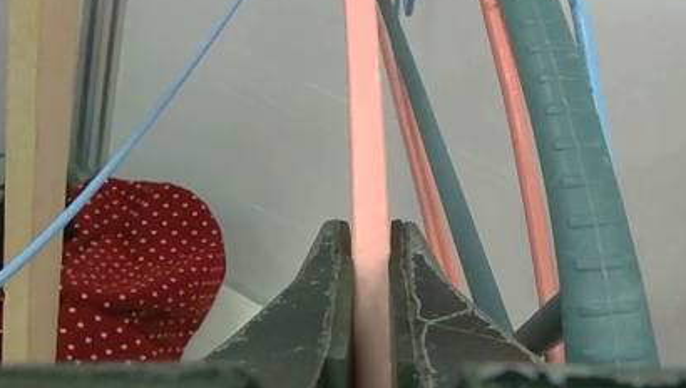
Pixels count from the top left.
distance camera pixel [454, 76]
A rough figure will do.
About 61 centimetres.
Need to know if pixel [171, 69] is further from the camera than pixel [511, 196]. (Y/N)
Y
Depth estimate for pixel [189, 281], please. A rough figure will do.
The depth is 61 centimetres.
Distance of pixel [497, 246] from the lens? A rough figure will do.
Approximately 64 centimetres.
